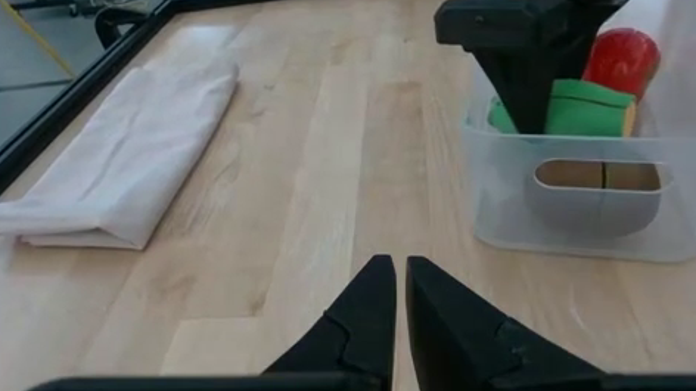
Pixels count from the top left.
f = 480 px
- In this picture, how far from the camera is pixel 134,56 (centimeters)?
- 58.9cm
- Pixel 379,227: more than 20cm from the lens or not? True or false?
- true
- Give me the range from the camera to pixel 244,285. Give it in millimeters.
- 279mm
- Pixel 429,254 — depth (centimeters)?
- 27.3cm
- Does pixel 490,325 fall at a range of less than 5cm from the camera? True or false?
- false
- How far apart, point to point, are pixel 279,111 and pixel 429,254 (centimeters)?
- 21.6cm
